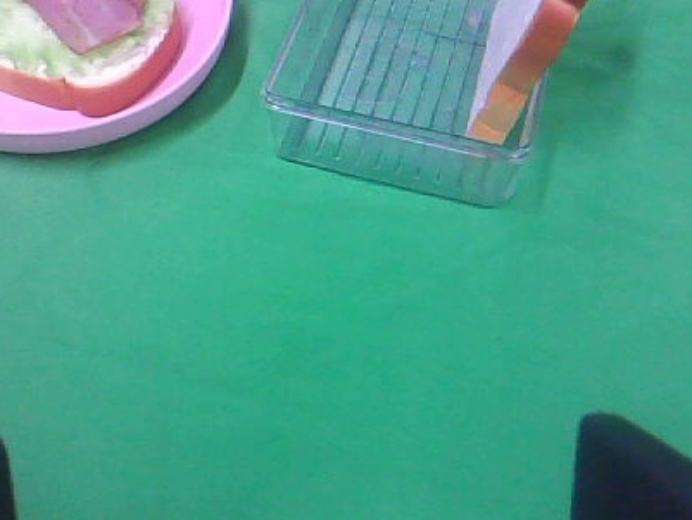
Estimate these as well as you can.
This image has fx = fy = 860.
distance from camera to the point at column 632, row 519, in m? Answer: ~0.106m.
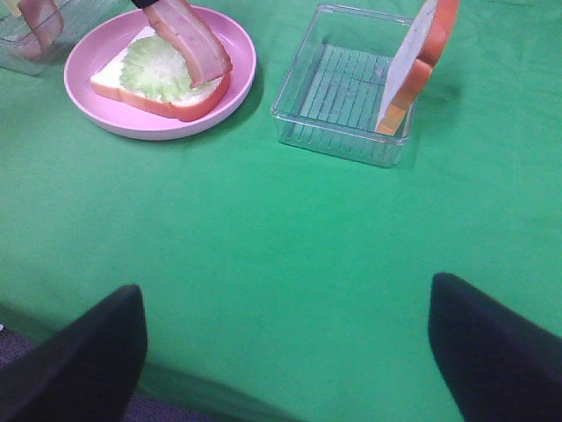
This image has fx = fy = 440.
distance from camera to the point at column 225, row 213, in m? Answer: ~0.401m.
